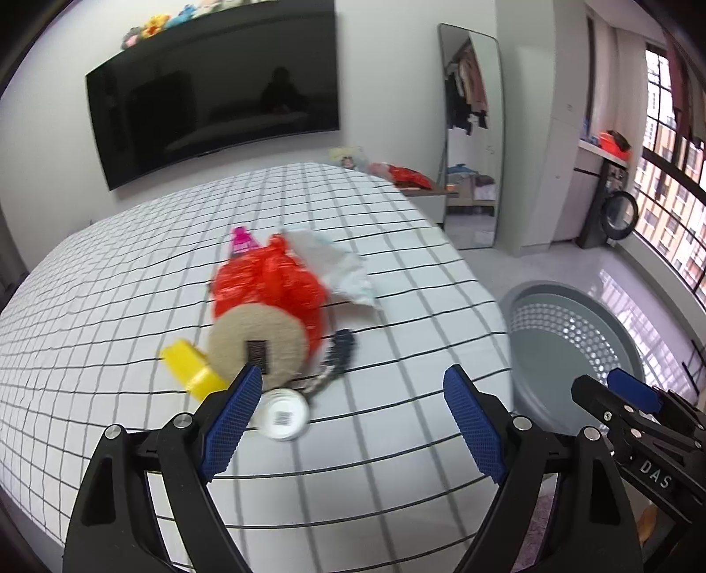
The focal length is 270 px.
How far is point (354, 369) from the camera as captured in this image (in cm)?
21.6

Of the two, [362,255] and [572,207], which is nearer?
[362,255]

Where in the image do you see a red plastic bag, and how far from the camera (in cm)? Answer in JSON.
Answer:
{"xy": [269, 282], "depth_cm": 20.2}

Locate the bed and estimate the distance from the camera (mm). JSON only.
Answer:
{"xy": [133, 309], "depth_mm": 272}

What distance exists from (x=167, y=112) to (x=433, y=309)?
5.021 feet

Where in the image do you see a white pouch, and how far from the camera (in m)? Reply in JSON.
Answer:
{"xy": [340, 269], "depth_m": 0.220}

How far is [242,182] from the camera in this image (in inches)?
23.32

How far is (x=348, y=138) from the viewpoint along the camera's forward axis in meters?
1.314

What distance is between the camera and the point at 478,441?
74 millimetres

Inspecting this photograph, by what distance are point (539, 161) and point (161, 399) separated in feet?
5.918

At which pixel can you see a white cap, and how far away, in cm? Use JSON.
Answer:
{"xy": [283, 414], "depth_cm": 18.5}

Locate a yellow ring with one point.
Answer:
(190,366)

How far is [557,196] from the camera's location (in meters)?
1.314

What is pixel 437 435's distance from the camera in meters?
0.170

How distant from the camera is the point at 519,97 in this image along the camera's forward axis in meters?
1.057

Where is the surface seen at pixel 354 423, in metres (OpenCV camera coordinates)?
(0.000, 0.093, 0.181)

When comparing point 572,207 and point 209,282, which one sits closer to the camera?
point 209,282

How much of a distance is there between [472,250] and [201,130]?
1.756m

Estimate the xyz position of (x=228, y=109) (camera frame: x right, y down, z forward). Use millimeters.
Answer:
(-621, -921, 1004)

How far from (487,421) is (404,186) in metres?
1.512

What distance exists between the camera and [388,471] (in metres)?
0.153

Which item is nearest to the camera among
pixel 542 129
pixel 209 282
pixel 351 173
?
pixel 209 282
